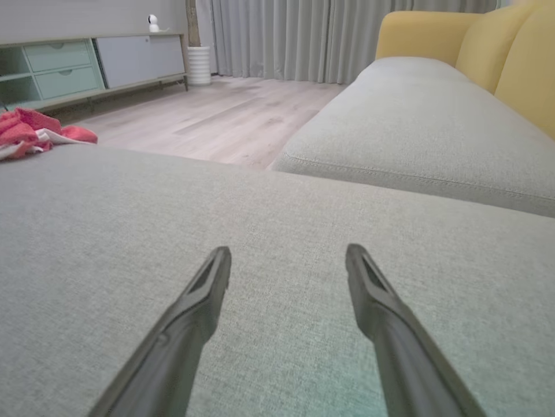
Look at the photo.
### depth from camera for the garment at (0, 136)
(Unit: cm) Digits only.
38.7

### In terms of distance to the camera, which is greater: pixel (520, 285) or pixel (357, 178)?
pixel (357, 178)

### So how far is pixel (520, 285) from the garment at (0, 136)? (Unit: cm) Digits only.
59.2

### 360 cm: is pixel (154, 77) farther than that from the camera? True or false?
False

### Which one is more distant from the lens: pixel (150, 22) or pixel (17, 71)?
pixel (150, 22)

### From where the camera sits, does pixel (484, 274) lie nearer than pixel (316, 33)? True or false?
True

